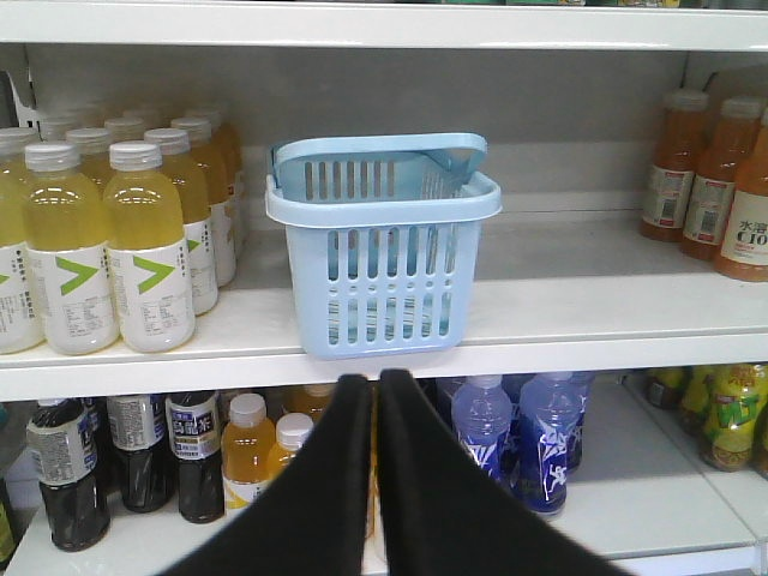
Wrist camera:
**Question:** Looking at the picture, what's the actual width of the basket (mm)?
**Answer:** 159mm

